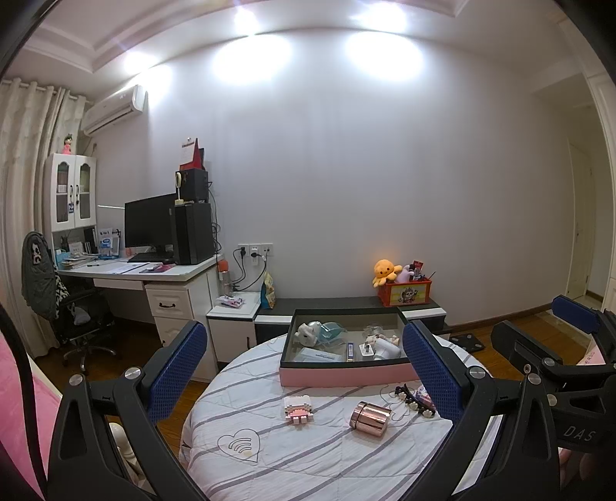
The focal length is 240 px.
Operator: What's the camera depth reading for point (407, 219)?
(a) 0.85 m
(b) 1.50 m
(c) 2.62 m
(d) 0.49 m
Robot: b
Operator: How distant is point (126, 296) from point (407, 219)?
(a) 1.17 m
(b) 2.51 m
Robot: b
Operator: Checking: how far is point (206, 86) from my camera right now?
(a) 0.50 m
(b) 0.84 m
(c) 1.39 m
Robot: c
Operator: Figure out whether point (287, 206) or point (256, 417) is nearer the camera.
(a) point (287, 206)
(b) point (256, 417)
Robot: b
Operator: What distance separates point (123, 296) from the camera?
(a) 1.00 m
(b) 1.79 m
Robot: b
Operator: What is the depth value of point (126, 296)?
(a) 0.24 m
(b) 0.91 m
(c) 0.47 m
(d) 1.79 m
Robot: d
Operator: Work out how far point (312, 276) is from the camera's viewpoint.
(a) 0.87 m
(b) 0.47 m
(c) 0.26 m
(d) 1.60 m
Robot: d
